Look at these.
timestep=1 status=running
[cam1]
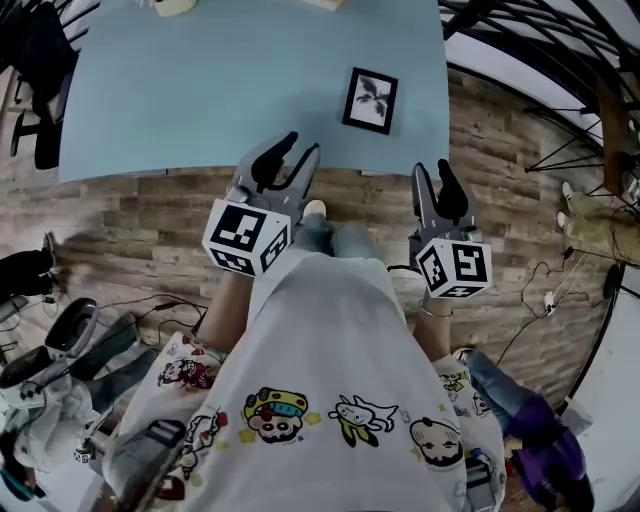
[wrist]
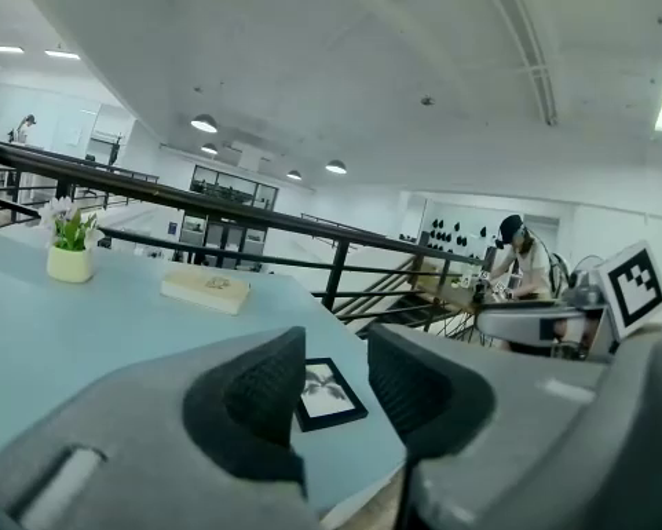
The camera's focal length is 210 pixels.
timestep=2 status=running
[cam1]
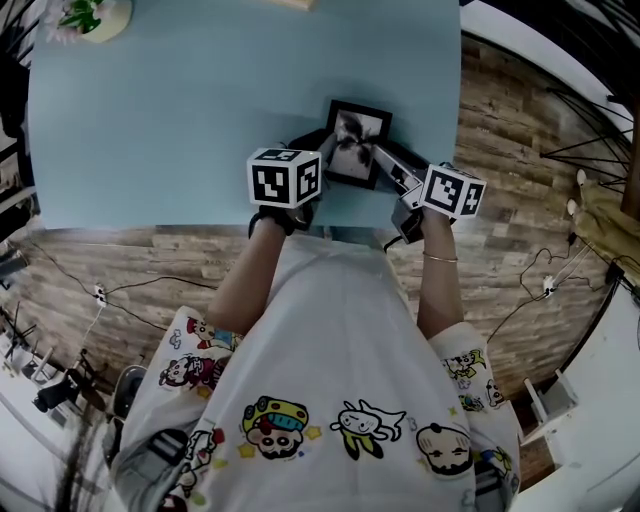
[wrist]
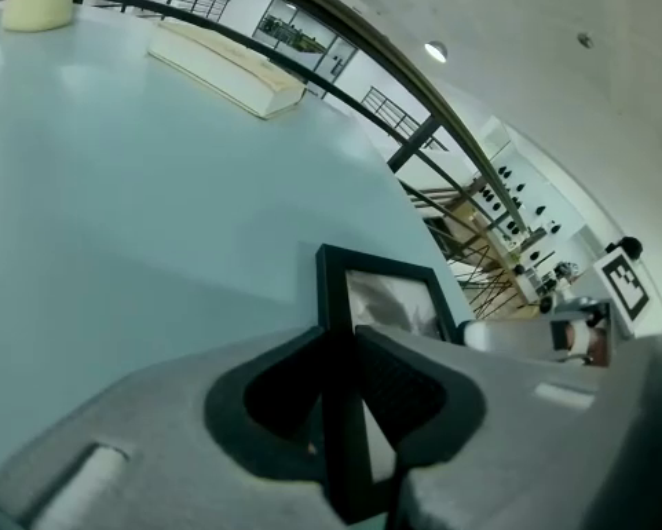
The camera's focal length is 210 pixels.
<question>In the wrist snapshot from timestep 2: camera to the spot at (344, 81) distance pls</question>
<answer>4.5 m.</answer>
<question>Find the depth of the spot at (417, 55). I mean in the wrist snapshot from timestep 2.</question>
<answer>I'd say 3.2 m.</answer>
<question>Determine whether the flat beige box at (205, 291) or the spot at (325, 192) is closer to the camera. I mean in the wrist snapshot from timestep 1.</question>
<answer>That would be the flat beige box at (205, 291).</answer>
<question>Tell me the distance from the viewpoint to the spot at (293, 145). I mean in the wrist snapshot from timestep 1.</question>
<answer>I'd say 5.3 m.</answer>
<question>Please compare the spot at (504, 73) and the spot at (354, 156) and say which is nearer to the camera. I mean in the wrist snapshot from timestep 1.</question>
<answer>The spot at (504, 73).</answer>
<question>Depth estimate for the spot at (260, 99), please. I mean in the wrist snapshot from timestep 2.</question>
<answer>Looks like 0.2 m.</answer>
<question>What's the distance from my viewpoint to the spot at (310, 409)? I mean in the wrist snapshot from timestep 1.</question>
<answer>Around 0.3 m.</answer>
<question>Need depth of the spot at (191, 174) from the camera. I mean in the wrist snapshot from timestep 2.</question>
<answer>I'd say 0.1 m.</answer>
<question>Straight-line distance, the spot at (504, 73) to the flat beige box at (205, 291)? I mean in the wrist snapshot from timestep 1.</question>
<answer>About 3.8 m apart.</answer>
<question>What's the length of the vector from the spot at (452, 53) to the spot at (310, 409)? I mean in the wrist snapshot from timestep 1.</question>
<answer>Estimated: 3.5 m.</answer>
